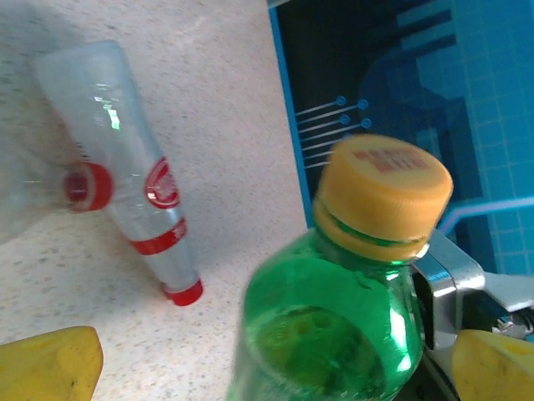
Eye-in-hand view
To move the view from the red cap at x=182, y=298 over to the white bottle at x=86, y=82, should the camera pan right or left? Left.
If this photo were flipped left-to-right, on which side would the red cap at x=182, y=298 appear, right or left? Right.
If the image is revealed gradually from the bottom up, which of the white bottle at x=86, y=82 or the green bottle at x=329, y=337 appears last? The white bottle.
After turning the image 90 degrees counterclockwise, is the white bottle at x=86, y=82 above or below the green bottle at x=329, y=337? Below.
For a loop over y counting up from 0 in top-left-origin pixel coordinates, which is reached first, the green bottle at x=329, y=337 or the white bottle at x=86, y=82? The white bottle.
